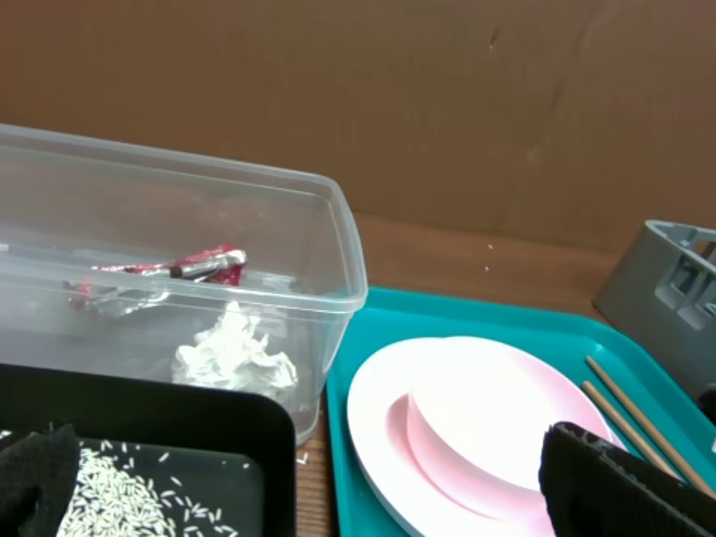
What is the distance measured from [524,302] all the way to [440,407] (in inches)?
10.06

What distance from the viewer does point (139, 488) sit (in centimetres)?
24.1

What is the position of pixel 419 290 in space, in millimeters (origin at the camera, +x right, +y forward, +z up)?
(61, 503, -22)

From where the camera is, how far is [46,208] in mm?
377

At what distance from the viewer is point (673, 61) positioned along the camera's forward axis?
0.59m

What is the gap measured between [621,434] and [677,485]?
354mm

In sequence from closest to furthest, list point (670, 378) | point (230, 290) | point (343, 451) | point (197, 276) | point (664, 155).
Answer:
point (230, 290) → point (343, 451) → point (197, 276) → point (670, 378) → point (664, 155)

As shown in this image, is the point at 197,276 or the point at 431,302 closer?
the point at 197,276

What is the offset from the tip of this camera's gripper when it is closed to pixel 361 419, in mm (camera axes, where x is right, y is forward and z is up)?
(12, 206, -59)

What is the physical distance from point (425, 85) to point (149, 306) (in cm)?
43.9

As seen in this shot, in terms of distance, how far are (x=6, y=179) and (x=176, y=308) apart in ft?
0.79

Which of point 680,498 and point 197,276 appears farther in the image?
point 197,276

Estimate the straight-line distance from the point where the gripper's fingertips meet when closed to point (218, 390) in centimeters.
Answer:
17.9

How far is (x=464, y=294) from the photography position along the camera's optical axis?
1.692 feet

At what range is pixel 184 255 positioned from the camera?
41.6cm

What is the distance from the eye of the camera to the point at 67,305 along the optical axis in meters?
0.23

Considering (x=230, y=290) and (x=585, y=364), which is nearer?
(x=230, y=290)

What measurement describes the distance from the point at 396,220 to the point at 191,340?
16.79 inches

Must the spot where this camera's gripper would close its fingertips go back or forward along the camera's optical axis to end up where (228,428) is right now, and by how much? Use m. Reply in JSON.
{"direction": "forward", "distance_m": 0.173}

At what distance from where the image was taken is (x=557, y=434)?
3.74 inches

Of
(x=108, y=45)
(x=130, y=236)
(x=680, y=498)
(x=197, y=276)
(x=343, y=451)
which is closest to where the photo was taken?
(x=680, y=498)

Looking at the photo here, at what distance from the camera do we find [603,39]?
1.850 feet

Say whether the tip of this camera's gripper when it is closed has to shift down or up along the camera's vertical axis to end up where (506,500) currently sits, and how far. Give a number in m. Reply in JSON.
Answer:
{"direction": "down", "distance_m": 0.086}

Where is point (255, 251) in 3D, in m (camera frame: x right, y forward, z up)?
(-0.091, 0.421, 0.015)

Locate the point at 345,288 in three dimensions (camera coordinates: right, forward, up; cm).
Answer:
(-0.8, 29.1, -1.2)

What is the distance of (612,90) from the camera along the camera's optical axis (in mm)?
595

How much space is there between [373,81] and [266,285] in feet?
0.92
